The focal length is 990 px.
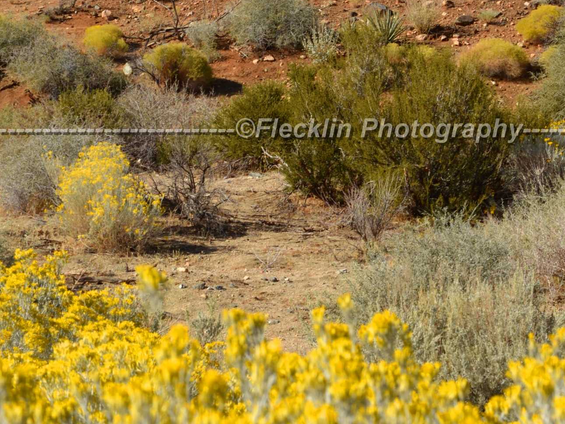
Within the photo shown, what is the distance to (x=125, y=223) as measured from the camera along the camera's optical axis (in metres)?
7.81

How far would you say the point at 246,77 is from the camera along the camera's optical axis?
1389 centimetres

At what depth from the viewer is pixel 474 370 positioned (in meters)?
4.86

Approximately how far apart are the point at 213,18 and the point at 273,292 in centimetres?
984

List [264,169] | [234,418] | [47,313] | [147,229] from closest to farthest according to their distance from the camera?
[234,418]
[47,313]
[147,229]
[264,169]

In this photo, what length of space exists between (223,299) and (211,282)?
428 millimetres

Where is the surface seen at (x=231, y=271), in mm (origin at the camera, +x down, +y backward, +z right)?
(414, -7204, -352)

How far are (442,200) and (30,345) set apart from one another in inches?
167

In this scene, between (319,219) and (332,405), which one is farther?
(319,219)

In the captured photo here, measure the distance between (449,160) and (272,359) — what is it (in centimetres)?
621

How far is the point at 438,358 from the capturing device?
4.94m

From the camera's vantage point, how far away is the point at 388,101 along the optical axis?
30.0ft

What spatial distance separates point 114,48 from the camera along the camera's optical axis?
48.6 ft

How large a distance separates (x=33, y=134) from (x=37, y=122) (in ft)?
5.56

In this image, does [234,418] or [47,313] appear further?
[47,313]

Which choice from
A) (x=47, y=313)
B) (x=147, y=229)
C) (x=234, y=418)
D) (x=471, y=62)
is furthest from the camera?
(x=471, y=62)

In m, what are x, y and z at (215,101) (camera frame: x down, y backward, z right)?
(-1.46, -13.01, -0.86)

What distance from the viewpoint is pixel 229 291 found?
6747 mm

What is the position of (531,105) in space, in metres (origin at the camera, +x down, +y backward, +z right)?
(-1.14, -10.35, 2.67)

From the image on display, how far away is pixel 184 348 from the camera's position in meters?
2.41

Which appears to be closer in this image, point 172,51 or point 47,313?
point 47,313

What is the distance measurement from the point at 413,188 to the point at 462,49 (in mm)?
5819

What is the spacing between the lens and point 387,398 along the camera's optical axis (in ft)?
7.05
